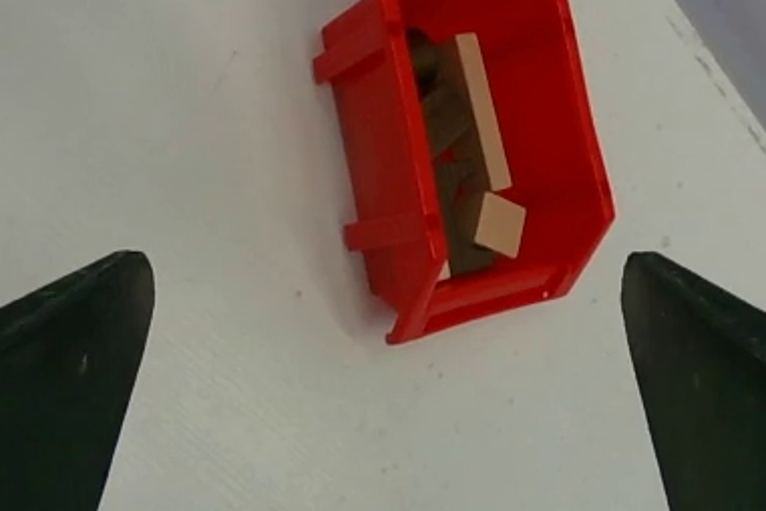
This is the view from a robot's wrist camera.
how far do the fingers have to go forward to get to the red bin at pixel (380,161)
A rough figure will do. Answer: ~7 in.
